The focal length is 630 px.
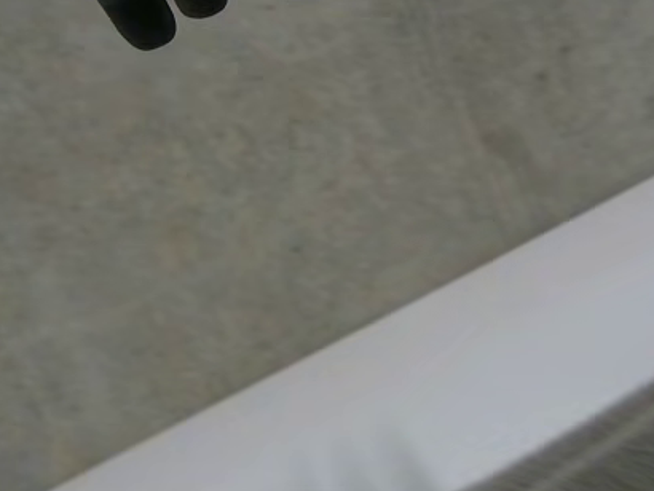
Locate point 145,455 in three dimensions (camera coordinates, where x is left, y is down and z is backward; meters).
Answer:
(0.156, 0.181, -0.575)

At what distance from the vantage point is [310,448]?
0.45 m

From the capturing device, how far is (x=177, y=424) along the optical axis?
0.61 m

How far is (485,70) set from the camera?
0.62 metres

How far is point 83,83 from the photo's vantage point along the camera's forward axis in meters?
0.57

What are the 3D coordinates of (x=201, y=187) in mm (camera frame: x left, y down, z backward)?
(115, -55, -596)

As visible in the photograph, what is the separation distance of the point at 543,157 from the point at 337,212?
8.97 inches

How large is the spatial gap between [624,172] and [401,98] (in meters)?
0.27

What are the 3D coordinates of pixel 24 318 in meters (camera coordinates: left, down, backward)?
(0.266, 0.063, -0.588)

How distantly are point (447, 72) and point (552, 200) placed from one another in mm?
178

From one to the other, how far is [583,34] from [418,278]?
1.033ft

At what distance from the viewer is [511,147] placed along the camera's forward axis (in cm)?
63.5

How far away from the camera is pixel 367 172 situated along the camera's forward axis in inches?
24.26

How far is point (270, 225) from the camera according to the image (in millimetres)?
609

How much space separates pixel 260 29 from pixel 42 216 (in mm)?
258

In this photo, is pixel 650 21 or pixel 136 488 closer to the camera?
pixel 136 488

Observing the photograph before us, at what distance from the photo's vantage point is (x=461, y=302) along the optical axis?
0.58 meters

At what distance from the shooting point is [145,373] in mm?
609

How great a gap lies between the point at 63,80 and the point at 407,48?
318 mm
